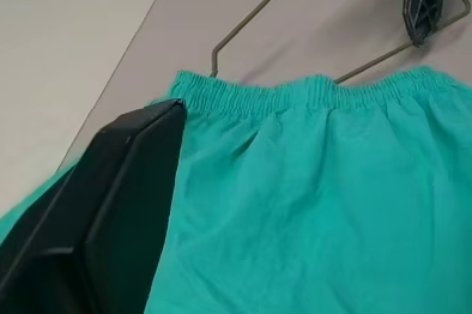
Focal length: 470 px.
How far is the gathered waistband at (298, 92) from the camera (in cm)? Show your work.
Actual size ≈ 20.5 cm
Opposite edges: (170, 94), (436, 90)
Size in the image = √((436 - 170)² + (94 - 90)²) = 266 px
Distance = focal length × actual size / size in the image = 470 × 20.5 / 266 = 36.2 cm
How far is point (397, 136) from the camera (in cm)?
29.7
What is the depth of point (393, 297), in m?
0.239
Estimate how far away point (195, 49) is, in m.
0.471
